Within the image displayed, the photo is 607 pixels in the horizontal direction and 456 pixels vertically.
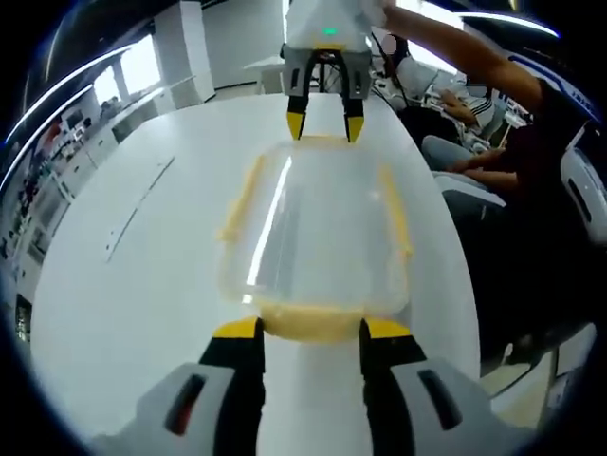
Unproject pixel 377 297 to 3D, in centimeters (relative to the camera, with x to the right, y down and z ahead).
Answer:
(6.8, 6.8, 17.8)

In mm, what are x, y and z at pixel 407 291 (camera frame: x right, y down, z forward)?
(109, 70, 192)

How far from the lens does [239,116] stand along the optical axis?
1.599 feet

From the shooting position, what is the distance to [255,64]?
5.154 ft

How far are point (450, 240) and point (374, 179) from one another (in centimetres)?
14.8

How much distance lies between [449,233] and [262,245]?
0.876 ft

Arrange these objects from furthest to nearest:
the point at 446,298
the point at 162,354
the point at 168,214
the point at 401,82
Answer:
the point at 401,82 → the point at 168,214 → the point at 446,298 → the point at 162,354

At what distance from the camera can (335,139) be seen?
0.240 metres

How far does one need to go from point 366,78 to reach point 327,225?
17.5 centimetres

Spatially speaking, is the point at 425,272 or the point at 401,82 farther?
the point at 401,82

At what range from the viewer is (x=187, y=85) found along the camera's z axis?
2288 millimetres

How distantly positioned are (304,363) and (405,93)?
1810mm

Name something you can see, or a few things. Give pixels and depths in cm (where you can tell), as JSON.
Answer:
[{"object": "white table", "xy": [123, 285]}, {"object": "yellow end latch", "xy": [308, 323], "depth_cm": 10.4}, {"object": "clear plastic storage box", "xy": [319, 228]}]

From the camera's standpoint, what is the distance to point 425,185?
311mm

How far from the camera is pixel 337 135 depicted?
0.387 meters

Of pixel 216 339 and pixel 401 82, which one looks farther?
pixel 401 82

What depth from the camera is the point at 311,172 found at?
274mm

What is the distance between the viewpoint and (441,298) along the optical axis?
0.189m
